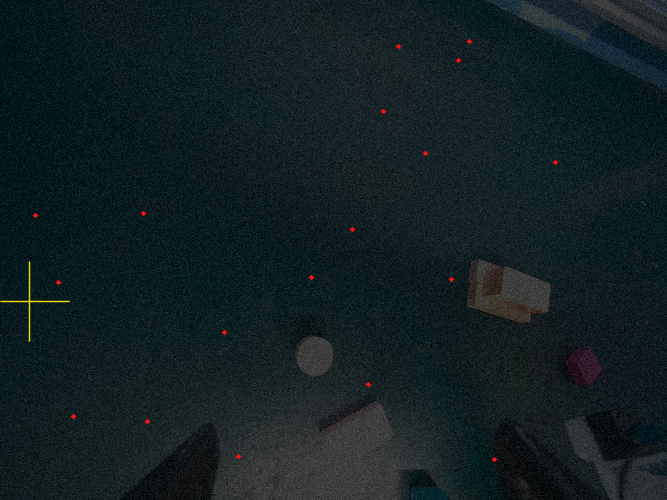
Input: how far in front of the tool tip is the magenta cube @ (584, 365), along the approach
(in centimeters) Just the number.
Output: 18.8
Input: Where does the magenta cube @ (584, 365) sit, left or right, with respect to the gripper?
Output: right
